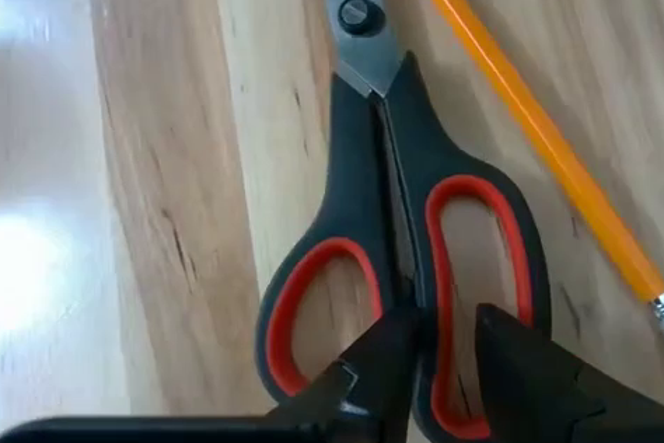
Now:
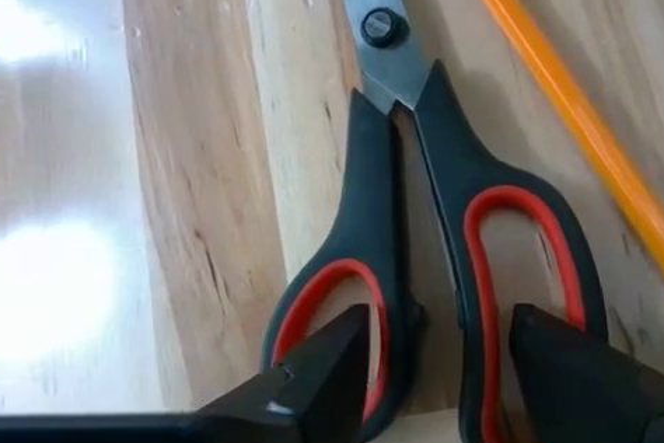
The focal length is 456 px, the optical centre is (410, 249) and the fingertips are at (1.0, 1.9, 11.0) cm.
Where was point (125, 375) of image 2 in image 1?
[88, 354]
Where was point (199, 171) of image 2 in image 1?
[168, 152]
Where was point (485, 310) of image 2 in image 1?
[441, 292]
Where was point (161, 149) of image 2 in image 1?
[128, 129]
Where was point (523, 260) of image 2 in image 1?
[479, 245]
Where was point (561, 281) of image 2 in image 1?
[512, 266]
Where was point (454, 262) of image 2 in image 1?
[415, 246]
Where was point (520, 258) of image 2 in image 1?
[476, 243]
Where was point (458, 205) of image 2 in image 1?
[421, 191]
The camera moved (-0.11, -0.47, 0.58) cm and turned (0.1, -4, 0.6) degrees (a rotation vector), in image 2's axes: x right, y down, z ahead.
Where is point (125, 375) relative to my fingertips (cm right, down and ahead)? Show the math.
Same point in image 1: (88, 354)
Lens distortion: small
With the camera's turn undone = (88, 354) rotated by (-0.1, 4, -0.6) degrees = (134, 353)
Disparity in y = 353 - 375 = -22 px
Pixels from centre = 353 - 249 = 104 px
Depth = (focal length × move down - pixels from centre × move ahead) / disparity = (456 × (-0.47) - 104 × 0.58) / (-22) = (-214.32 - 60.32) / (-22) = -274.64 / (-22) = 12.5 cm
Right of the camera = (x - centre x) × depth / focal length = (125 - 410) × 12.5 / 456 = -7.8 cm
Down from the camera = (y - centre y) × depth / focal length = (375 - 249) × 12.5 / 456 = 3.5 cm
Offset = (right, down, depth) - fingertips = (-7.8, 3.5, 12.5) - (1.0, 1.9, 11.0) = (-8.8, 1.6, 1.5) cm
Between the fingers? no
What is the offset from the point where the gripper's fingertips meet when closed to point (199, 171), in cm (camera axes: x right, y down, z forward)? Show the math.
Same point in image 1: (168, 152)
Lens distortion: small
With the camera's turn undone = (168, 152) rotated by (-0.1, 4, -0.6) degrees = (207, 158)
Disparity in y = 158 - 171 = -13 px
Pixels from centre = 158 - 249 = -91 px
Depth = (focal length × move down - pixels from centre × move ahead) / disparity = (456 × (-0.47) - (-91) × 0.58) / (-13) = (-214.32 - (-52.78)) / (-13) = -161.54 / (-13) = 12.4 cm
Right of the camera = (x - centre x) × depth / focal length = (199 - 410) × 12.4 / 456 = -5.7 cm
Down from the camera = (y - centre y) × depth / focal length = (171 - 249) × 12.4 / 456 = -2.1 cm
Offset = (right, down, depth) - fingertips = (-5.7, -2.1, 12.4) - (1.0, 1.9, 11.0) = (-6.7, -4.0, 1.4) cm
Between the fingers? no
